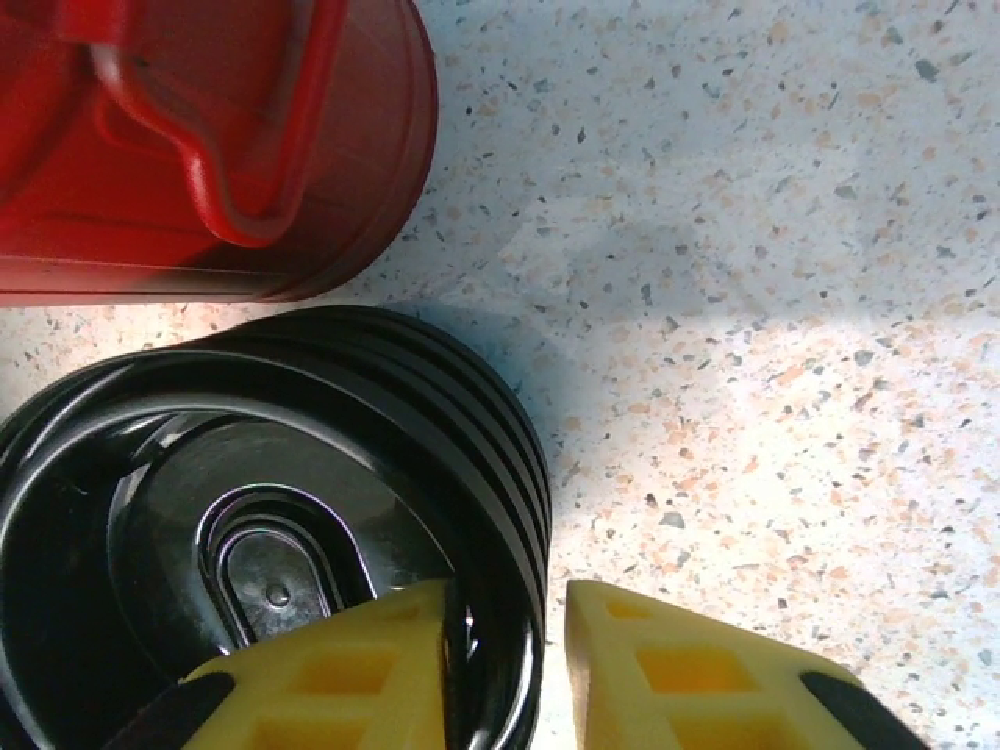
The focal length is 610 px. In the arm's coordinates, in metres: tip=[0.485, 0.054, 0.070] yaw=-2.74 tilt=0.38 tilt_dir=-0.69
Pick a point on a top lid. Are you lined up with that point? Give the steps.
Top lid: at (274, 571)
Going straight down, the gripper lands at: (511, 608)
Offset right in the picture: about -0.044 m
Offset up in the picture: about -0.001 m
Picture right, in the arm's axes = (cos(yaw), sin(yaw)) = (cos(-2.74), sin(-2.74)) = (-0.920, -0.391)
Picture up, in the arm's axes = (-sin(yaw), cos(yaw)) = (0.391, -0.920)
Move = offset right * picture right + offset up * picture up = -0.044 * (-0.920, -0.391) + (-0.001) * (0.391, -0.920) = (0.040, 0.018) m
Target = tip + move = (0.485, 0.054) + (0.040, 0.018) = (0.525, 0.072) m
Distance to move = sqrt(0.040^2 + 0.018^2) = 0.044 m
Lined up (within 0.02 m)? 0.044 >= 0.02, so no
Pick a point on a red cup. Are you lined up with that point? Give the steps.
Red cup: at (203, 141)
Going straight down, the gripper lands at: (511, 608)
Offset right in the picture: about -0.028 m
Offset up in the picture: about 0.063 m
Picture right, in the arm's axes = (cos(yaw), sin(yaw)) = (cos(-2.74), sin(-2.74)) = (-0.920, -0.391)
Picture up, in the arm's axes = (-sin(yaw), cos(yaw)) = (0.391, -0.920)
Move = offset right * picture right + offset up * picture up = -0.028 * (-0.920, -0.391) + 0.063 * (0.391, -0.920) = (0.050, -0.047) m
Target = tip + move = (0.485, 0.054) + (0.050, -0.047) = (0.535, 0.007) m
Distance to move = sqrt(0.050^2 + (-0.047)^2) = 0.069 m
Lined up (within 0.02 m)? 0.069 >= 0.02, so no
